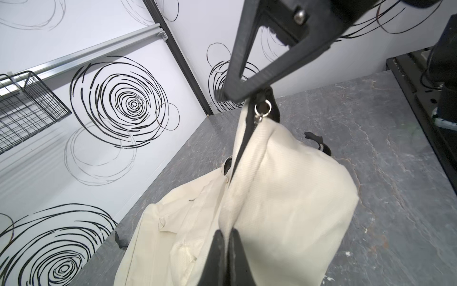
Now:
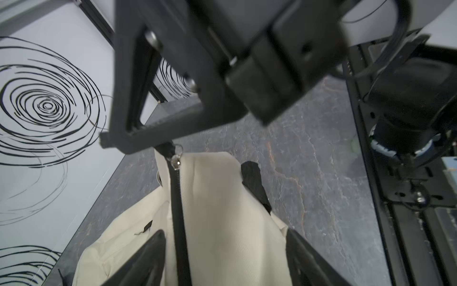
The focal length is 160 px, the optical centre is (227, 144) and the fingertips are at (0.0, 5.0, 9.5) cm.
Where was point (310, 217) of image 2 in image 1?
[367, 189]
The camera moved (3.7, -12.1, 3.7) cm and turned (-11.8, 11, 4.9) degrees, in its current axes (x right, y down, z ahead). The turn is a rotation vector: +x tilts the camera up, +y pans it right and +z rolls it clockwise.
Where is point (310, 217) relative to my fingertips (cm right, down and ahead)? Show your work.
In image 1: (367, 189)
Lens distortion: small
Without the rotation = (367, 189) rotated by (11.8, -11, -4.9) degrees = (319, 142)
Shift in y = 142 - 217 = -75 px
Pixels from centre = 142 - 144 = -2 px
Depth = (focal length * move down - pixels from centre * move ahead) / shift = (160 * (-12.1) - (-2) * 3.7) / (-75) = (-1936 - (-7.4)) / (-75) = -1928.6 / (-75) = 25.7 cm
Right of the camera: about 13.4 cm
Down from the camera: about 11.1 cm
Offset = (right, down, depth) - fingertips = (13.4, 11.1, 25.7) - (0.0, 5.0, 9.5) = (13.4, 6.1, 16.2) cm
Between the fingers? no
